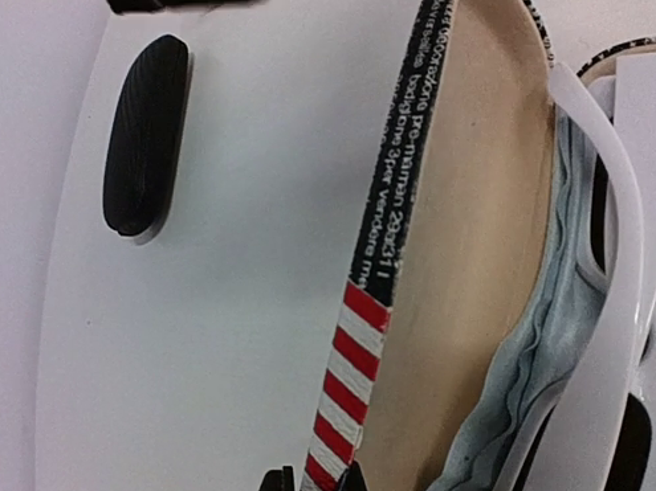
- Work out whether the spot at (121, 350) or the lid located at (472, 212) is the more distant one.
- The more distant is the spot at (121, 350).
- Work out whether the spot at (350, 406) or the crumpled pale blue cloth located at (512, 384) is the more distant one.
- The more distant is the crumpled pale blue cloth located at (512, 384).
- Work out whether the spot at (646, 233) or the black case located at (145, 134) is the more distant one.
- The more distant is the black case located at (145, 134).
- Work out whether the spot at (412, 351) or the spot at (296, 380) is the more distant one.
- The more distant is the spot at (296, 380).
- Work out whether the spot at (187, 334) or the spot at (342, 324) is the more distant one.
- The more distant is the spot at (187, 334).
- Report the point-to-point distance between the lid located at (472, 212) and the black case located at (145, 134). (in centimeters)
- Looks like 24.3cm.
- If I drew a straight line from the spot at (350, 406) to the crumpled pale blue cloth located at (512, 384), how long would it be? (in centimeters)
- roughly 6.1cm
